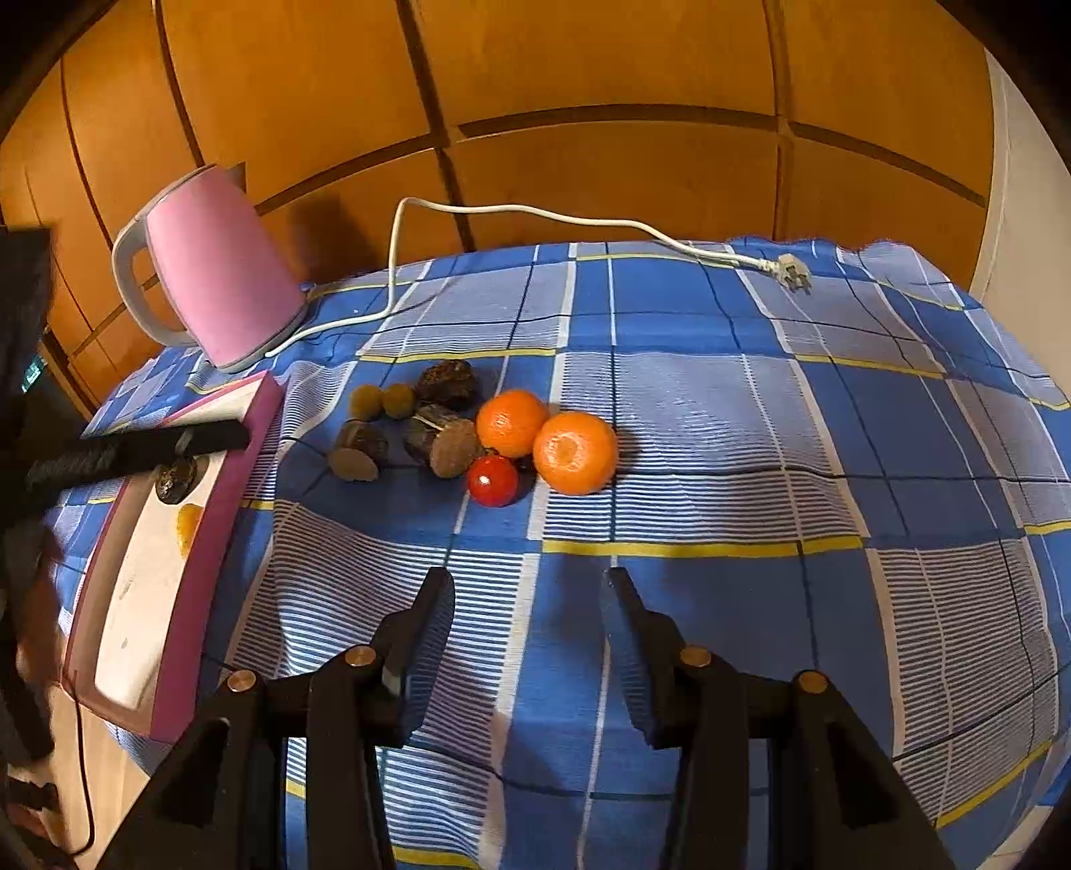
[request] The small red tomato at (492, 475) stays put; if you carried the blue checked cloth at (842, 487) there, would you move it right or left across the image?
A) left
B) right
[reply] A) left
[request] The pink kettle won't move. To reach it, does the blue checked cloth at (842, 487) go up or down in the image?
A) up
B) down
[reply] A) up
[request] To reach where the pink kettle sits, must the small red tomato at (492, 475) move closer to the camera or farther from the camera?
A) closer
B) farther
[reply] B) farther
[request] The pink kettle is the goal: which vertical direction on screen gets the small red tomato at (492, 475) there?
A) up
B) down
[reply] A) up
